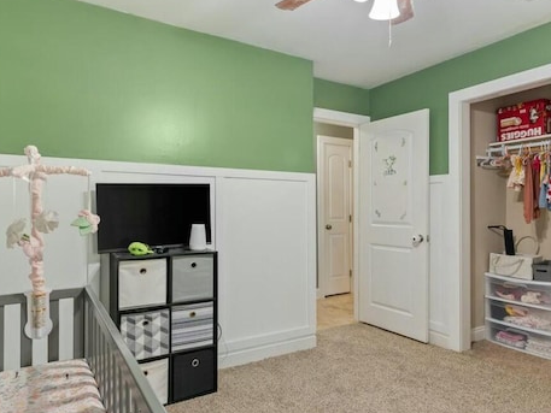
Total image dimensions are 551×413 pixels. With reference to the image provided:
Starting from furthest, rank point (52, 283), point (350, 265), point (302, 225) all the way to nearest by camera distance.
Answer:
point (350, 265), point (302, 225), point (52, 283)

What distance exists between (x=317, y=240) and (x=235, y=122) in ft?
8.03

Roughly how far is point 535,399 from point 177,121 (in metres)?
2.79

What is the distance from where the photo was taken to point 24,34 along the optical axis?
2234 mm

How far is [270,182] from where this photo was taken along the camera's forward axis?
10.2 feet

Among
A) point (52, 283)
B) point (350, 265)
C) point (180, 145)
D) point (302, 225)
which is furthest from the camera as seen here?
point (350, 265)

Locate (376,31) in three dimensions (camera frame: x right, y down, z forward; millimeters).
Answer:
(697, -1203, 2763)

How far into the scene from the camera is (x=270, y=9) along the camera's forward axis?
2.45 meters

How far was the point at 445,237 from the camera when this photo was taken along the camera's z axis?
328 centimetres

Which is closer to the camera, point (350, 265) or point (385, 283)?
point (385, 283)

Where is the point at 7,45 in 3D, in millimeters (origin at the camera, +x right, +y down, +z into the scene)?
(-1474, -890, 2191)

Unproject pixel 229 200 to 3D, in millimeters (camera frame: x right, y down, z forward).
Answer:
(-331, -44, 2903)

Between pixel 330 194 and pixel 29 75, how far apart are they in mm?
3620

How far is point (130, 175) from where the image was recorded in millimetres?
2527

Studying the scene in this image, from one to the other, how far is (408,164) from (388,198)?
14.0 inches

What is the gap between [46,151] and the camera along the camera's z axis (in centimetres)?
229

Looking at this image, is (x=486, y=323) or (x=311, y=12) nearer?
(x=311, y=12)

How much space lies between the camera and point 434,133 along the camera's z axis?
3.40 meters

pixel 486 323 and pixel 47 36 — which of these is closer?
pixel 47 36

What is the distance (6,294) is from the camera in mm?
2135

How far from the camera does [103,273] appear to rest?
241cm

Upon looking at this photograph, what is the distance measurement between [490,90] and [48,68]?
117 inches

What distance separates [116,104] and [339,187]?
10.8 ft
